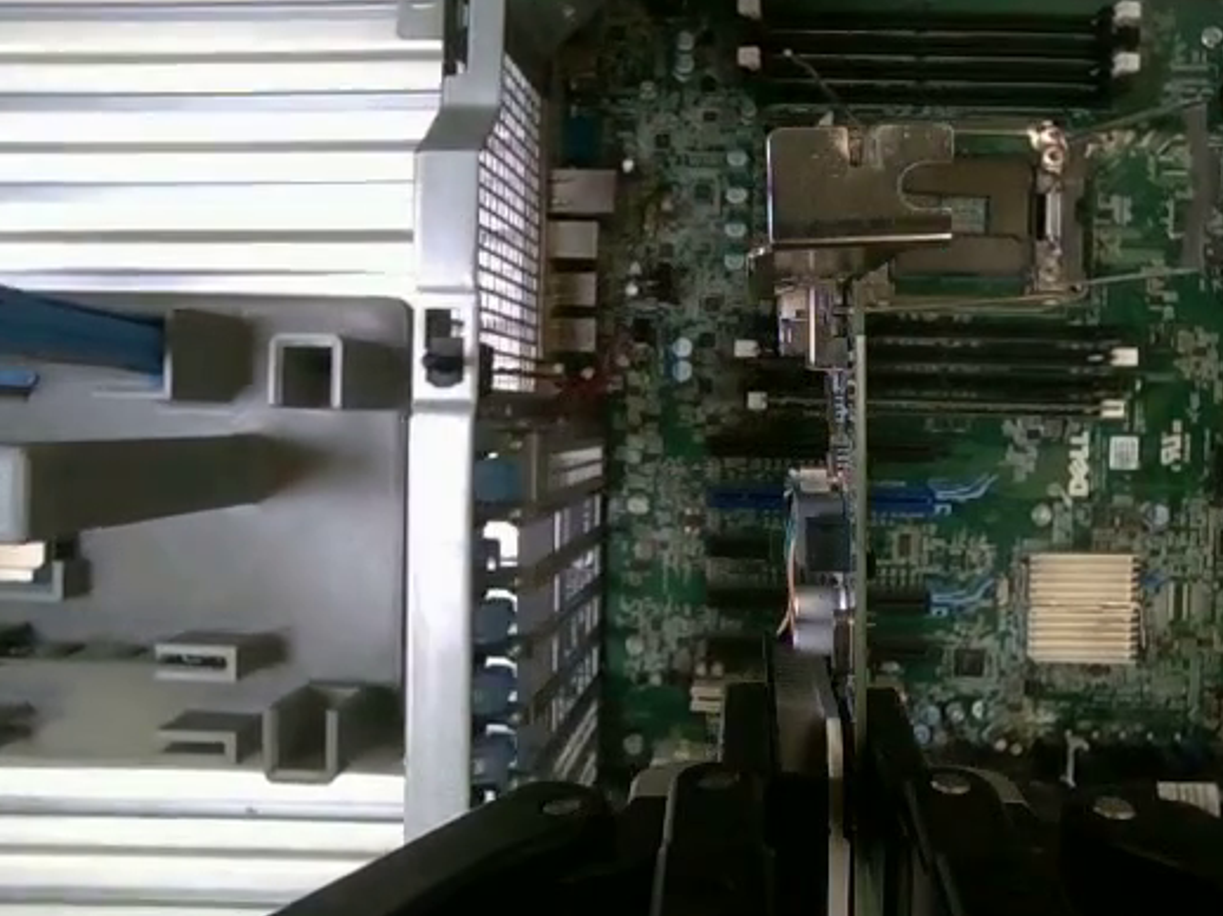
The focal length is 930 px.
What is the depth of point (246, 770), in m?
0.39
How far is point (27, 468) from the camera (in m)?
0.27
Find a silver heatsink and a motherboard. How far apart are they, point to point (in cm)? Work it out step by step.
Silver heatsink: at (1082, 593), depth: about 37.0 cm
Motherboard: at (1087, 416), depth: about 37.1 cm
Difference across the image: about 7.1 cm
Depth difference = 37.1 - 37.0 = 0.1 cm
Straight-line distance = sqrt(difference across the image^2 + depth difference^2) = sqrt(7.1^2 + 0.1^2) = 7.1 cm
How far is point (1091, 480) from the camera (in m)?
0.38
